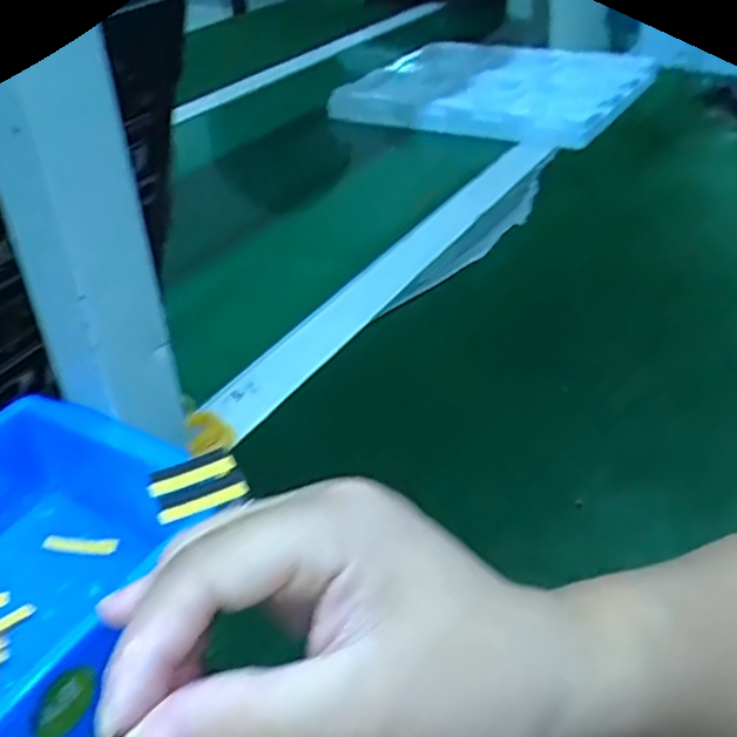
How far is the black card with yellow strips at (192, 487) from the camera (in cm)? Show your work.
Endpoints: (154, 500), (239, 469)
Actual span: about 3.9 cm
Span in pixels = sqrt((239 - 154)^2 + (500 - 469)^2) = 90 px
Focal length: about 790 px
Depth = focal length * actual span / span in pixels = 790 * 3.9 / 90 = 34.2 cm
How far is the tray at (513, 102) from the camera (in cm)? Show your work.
Endpoints: (334, 90), (625, 109)
Actual span: about 34.2 cm
Span in pixels = sqrt((625 - 334)^2 + (109 - 90)^2) = 292 px
Depth = focal length * actual span / span in pixels = 790 * 34.2 / 292 = 92.5 cm
